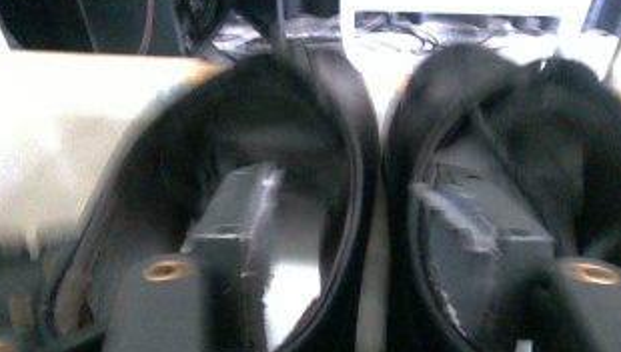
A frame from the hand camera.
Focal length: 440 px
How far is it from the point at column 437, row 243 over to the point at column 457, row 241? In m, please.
0.007
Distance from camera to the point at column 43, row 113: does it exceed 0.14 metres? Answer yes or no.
Yes.
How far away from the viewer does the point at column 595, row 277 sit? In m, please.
0.068
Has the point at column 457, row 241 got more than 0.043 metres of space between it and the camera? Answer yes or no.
Yes.
